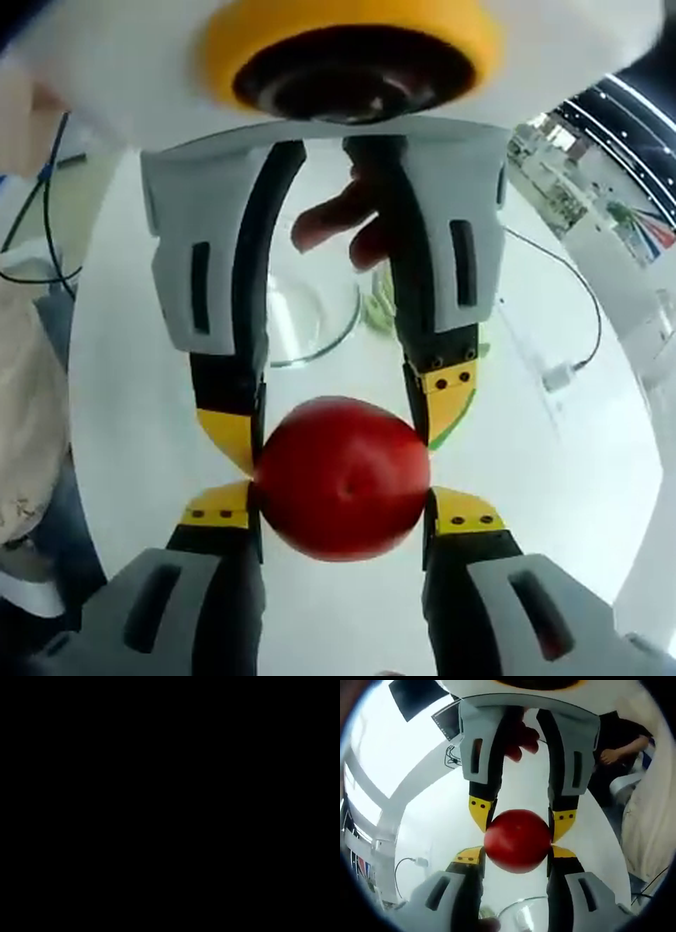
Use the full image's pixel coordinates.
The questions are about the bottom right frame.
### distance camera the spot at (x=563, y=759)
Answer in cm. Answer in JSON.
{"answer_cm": 7}

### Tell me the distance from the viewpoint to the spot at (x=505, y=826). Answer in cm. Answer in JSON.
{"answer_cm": 11}

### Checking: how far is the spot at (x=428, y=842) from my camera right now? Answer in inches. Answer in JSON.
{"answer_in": 13}

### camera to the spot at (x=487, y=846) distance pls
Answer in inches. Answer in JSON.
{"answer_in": 4}

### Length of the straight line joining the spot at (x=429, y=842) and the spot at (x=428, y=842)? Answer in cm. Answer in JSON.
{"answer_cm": 2}

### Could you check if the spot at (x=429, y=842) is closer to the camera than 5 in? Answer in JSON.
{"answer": false}

